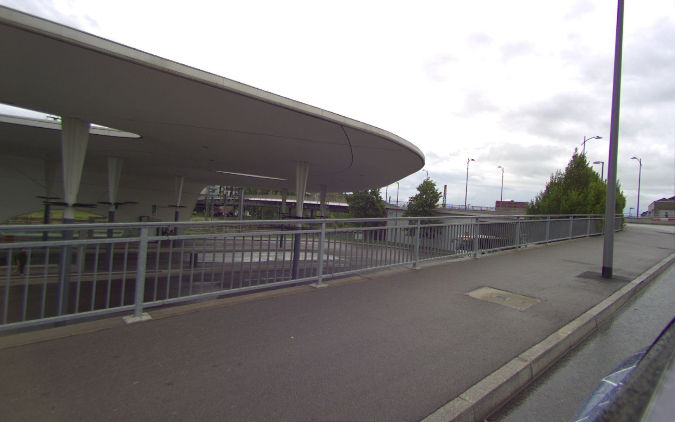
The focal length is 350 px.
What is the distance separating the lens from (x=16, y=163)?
32.0 meters

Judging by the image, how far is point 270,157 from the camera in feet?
56.1

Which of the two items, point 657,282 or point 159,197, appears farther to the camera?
point 159,197

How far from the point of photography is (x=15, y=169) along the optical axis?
33.1m

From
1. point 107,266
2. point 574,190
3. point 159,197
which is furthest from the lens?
point 159,197

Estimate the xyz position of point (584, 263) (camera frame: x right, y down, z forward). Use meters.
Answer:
(5.89, 1.28, 8.17)

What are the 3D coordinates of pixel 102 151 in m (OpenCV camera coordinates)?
(-12.98, -3.05, 19.70)

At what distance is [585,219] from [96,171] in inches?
1547

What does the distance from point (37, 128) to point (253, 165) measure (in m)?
10.4

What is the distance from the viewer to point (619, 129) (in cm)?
693

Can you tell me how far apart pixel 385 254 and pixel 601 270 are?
191 inches

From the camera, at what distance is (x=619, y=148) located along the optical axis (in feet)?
22.7

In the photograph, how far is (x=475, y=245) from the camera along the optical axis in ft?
28.1

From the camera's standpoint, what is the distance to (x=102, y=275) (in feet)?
62.7

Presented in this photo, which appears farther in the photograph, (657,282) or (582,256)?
(582,256)

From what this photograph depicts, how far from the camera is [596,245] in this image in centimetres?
1182

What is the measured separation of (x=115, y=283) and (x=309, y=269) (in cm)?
1309

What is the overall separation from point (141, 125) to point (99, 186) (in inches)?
1262

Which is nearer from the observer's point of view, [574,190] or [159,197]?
[574,190]

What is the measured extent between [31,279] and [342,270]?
19.2 meters

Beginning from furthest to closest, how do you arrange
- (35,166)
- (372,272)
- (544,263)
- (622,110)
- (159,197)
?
1. (159,197)
2. (35,166)
3. (372,272)
4. (544,263)
5. (622,110)

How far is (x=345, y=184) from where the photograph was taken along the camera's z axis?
96.4 ft

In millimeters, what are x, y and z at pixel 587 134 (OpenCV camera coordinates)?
(26544, -7202, 36304)
